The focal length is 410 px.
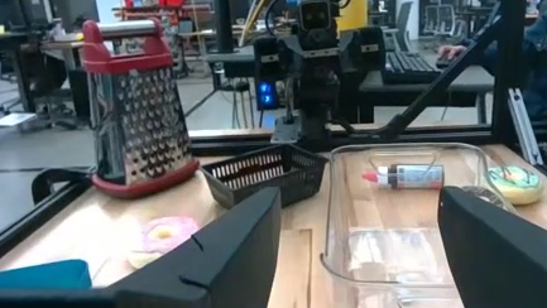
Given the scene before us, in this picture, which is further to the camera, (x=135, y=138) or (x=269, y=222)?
(x=135, y=138)

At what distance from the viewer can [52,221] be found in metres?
0.596

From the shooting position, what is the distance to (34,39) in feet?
12.902

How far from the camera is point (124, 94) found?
0.603 m

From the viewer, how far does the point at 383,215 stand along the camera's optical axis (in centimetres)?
52.4

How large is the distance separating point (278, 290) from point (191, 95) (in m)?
4.447

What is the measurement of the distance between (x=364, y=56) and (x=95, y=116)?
1.328 feet

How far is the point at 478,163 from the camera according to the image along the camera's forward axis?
630 millimetres

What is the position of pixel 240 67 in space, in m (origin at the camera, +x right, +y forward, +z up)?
(-0.088, 1.140, 0.240)

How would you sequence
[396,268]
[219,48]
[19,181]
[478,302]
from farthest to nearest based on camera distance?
[19,181] > [219,48] > [396,268] > [478,302]

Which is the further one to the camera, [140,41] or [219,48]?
[219,48]

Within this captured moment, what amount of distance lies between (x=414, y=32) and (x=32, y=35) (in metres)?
3.878

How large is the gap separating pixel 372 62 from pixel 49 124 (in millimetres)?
4484

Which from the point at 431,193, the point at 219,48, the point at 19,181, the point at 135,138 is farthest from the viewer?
the point at 19,181

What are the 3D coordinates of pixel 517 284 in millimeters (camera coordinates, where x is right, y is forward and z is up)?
(42, 68, -23)

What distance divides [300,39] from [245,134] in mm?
299

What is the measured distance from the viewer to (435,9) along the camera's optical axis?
14.509ft

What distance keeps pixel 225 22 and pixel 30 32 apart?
3.522 metres

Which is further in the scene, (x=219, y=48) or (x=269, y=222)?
(x=219, y=48)

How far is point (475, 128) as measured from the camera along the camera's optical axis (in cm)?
78.0

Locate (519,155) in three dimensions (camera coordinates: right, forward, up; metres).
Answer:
(0.434, 0.673, -0.004)

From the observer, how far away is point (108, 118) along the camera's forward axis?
61.4cm

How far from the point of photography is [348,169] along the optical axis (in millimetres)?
669
